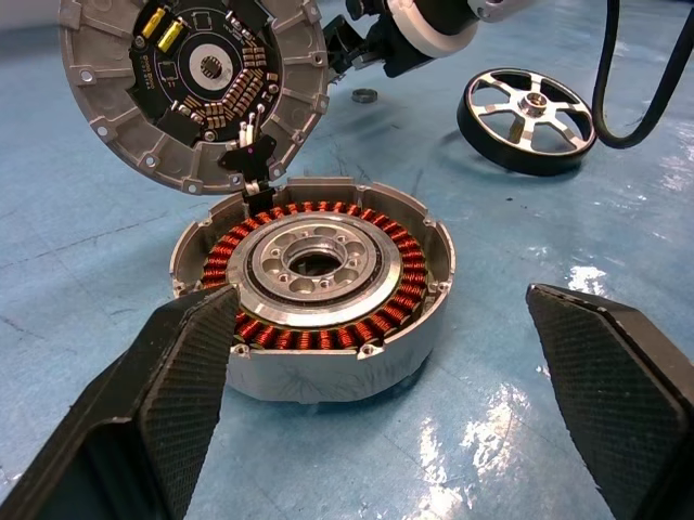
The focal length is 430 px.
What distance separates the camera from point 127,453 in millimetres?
60

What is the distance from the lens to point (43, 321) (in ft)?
0.545

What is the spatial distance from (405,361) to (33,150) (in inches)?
10.89

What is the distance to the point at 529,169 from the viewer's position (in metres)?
0.262

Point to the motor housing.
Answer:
(313, 272)

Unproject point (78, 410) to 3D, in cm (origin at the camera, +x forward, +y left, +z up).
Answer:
(6.0, 3.8, -2.1)

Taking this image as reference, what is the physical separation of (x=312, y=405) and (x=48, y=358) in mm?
98

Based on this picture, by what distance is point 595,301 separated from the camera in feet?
0.273

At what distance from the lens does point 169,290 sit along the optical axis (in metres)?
0.180

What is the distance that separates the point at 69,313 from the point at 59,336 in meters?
0.012

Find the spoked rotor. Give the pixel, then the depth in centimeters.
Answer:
[527,104], 27.1 centimeters

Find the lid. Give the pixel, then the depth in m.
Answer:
(194, 87), 0.161 m

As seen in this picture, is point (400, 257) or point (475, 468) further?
point (400, 257)

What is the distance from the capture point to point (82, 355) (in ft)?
0.506

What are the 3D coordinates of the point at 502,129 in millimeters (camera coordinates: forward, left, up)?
(306, -114, 96)

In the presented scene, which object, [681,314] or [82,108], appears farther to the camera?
[681,314]

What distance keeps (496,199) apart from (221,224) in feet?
0.502

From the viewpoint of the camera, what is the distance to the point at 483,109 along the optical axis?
0.897 ft

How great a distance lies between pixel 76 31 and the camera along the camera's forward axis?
0.439 feet

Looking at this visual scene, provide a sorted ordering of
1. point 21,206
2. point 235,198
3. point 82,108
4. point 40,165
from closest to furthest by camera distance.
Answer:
point 82,108 < point 235,198 < point 21,206 < point 40,165
